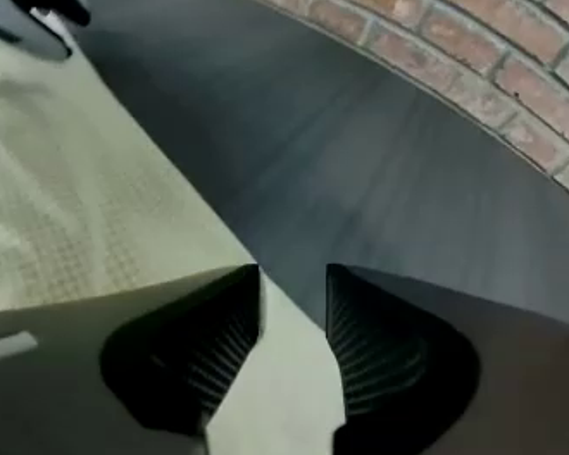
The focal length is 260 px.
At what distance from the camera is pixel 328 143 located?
0.225 metres

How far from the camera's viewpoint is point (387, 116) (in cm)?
26.1

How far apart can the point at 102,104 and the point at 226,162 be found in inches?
5.10

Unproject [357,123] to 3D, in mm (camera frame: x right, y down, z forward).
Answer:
(77, -105, 246)

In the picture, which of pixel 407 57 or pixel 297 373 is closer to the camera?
pixel 297 373

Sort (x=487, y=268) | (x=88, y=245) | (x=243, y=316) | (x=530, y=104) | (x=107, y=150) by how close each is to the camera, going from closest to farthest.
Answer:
(x=243, y=316) → (x=88, y=245) → (x=107, y=150) → (x=487, y=268) → (x=530, y=104)

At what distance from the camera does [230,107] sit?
218 millimetres

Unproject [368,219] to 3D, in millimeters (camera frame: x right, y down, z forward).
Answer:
(65, -4, 200)

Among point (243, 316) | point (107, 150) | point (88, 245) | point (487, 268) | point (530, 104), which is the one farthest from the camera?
point (530, 104)

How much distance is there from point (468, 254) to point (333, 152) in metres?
0.150

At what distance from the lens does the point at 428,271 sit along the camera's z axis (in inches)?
7.53

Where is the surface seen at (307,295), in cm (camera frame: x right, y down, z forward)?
(1.4, 4.3, 16.9)

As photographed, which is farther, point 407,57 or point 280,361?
point 407,57

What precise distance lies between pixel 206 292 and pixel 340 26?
1.317 ft

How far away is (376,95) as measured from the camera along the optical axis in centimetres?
27.6

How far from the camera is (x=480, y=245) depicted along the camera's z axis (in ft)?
0.692

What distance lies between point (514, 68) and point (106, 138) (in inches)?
18.21

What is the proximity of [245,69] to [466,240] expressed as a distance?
282 mm

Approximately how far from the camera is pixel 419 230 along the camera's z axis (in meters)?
0.206

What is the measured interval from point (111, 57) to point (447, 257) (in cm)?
38.4

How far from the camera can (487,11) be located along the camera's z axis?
0.187m

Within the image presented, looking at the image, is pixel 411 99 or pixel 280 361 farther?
pixel 411 99

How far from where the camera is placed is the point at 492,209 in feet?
0.767
